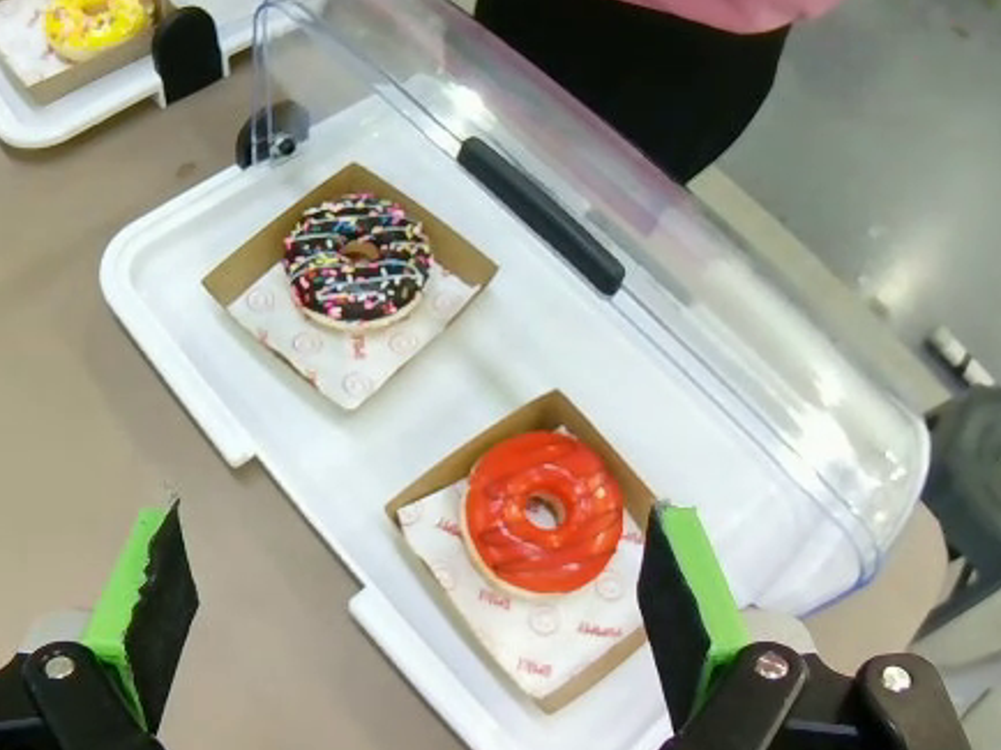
Which side of the dark sprinkled donut at pixel (358, 255), right or left in the camera view, faces away from the red glazed donut at pixel (547, 467)? Format: JSON

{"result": "left"}

To swap the places of the dark sprinkled donut at pixel (358, 255) and the red glazed donut at pixel (547, 467), which way in the image must the red glazed donut at pixel (547, 467) move, left or right? Format: JSON

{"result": "left"}

